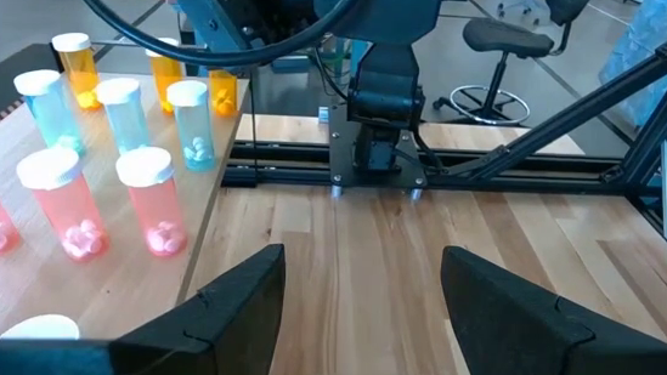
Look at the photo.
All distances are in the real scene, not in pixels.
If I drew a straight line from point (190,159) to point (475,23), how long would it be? Roughly 2254mm.
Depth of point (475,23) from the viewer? It's 2173mm away.
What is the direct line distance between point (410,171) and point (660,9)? The distance is about 3112mm.
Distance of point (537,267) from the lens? 441mm from the camera.
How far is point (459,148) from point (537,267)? Around 247mm, point to point.
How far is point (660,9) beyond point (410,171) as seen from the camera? Roughly 2046mm farther from the camera.
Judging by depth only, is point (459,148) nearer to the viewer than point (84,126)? No
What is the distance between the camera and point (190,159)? The depth is 301mm.
